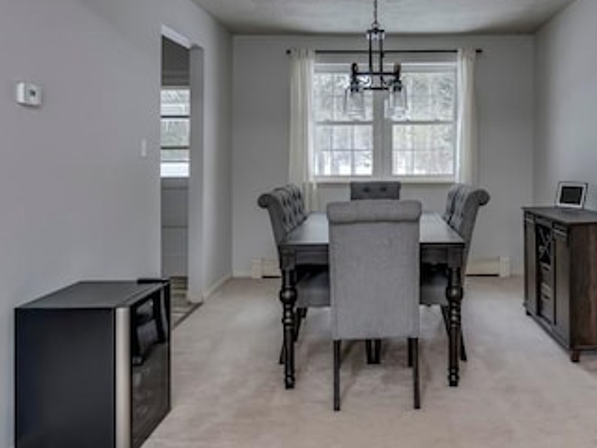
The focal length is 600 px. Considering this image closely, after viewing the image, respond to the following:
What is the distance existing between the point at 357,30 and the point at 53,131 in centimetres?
363

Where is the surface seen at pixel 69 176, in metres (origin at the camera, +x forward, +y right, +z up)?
(2.88, -1.03, 0.23)

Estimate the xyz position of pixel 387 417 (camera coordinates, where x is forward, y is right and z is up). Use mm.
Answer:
(2828, 416, -875)

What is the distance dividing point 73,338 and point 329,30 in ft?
13.2

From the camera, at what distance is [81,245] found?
9.90 feet

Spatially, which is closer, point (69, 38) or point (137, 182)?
point (69, 38)

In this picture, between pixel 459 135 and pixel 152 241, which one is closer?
pixel 152 241

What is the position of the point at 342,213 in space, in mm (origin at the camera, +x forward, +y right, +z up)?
(2791, 210, 52)

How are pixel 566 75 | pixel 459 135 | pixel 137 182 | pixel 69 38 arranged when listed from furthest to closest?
pixel 459 135
pixel 566 75
pixel 137 182
pixel 69 38

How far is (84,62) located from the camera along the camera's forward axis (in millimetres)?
2962

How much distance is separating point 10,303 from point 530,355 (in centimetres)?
274

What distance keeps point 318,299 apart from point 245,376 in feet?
1.94

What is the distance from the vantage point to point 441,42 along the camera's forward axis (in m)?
5.72

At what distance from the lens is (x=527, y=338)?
3.88 m

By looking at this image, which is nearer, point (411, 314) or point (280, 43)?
point (411, 314)

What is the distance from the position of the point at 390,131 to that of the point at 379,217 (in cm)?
337

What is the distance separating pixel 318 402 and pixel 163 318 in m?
0.85

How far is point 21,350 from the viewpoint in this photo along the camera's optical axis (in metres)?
2.51

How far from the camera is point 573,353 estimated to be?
343 cm

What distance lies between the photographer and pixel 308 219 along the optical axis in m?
4.39

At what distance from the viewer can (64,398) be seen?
8.30ft

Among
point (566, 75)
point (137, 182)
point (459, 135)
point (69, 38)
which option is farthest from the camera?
point (459, 135)

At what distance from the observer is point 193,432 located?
2.78m
